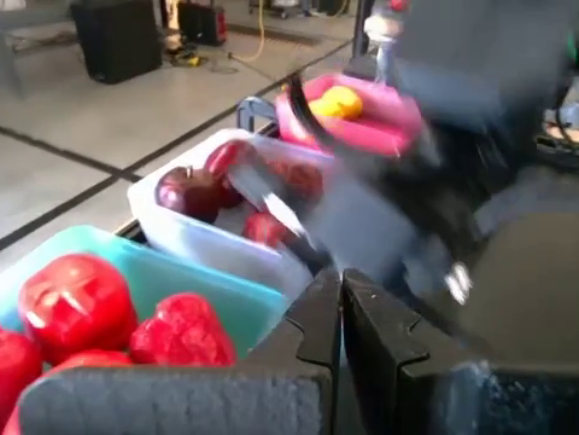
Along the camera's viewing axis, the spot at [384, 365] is 2.6 inches out.
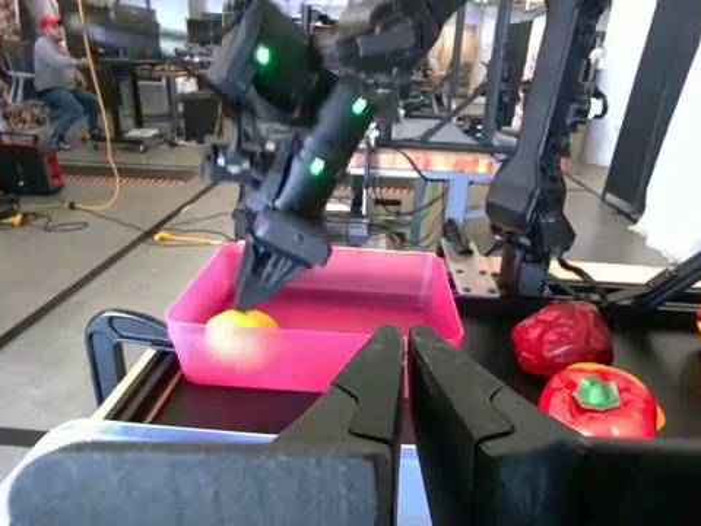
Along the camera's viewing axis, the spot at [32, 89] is 171.2 inches out.
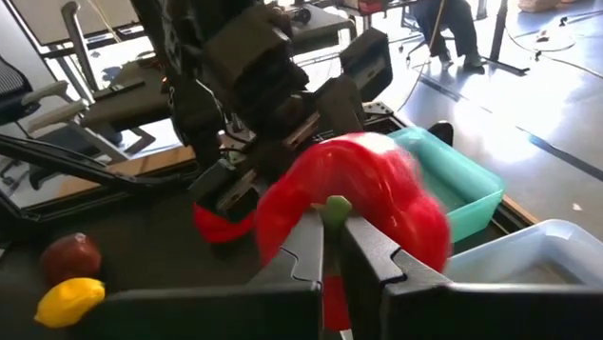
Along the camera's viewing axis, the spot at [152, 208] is 22.3 inches out.
